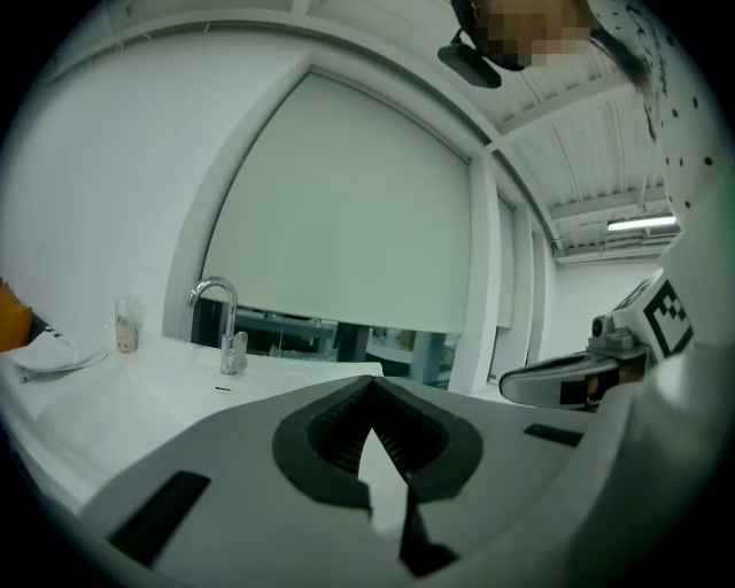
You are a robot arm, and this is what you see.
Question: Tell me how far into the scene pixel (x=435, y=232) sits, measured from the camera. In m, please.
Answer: Looks like 1.017 m.

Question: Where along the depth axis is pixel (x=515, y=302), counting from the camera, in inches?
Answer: Somewhere near 60.0 in.

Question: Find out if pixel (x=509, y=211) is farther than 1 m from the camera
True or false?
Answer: true

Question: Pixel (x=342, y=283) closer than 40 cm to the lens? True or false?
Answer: false

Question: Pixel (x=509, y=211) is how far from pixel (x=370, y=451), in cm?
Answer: Roughly 243.7 cm.

